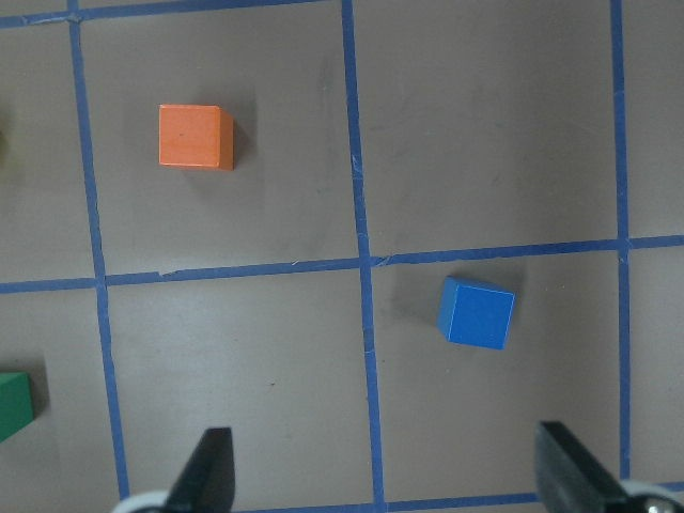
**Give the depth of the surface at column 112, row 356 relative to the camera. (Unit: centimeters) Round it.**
Maybe 47cm.

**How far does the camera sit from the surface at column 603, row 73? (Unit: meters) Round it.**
About 0.44m from the camera.

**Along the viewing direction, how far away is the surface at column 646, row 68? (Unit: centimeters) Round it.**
Looks like 44cm.

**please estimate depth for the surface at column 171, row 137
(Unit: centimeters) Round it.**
The camera is 40cm from the surface at column 171, row 137.

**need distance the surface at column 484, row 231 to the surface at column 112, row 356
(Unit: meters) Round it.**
They're about 0.37m apart.

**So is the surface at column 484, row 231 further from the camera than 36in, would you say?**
No.

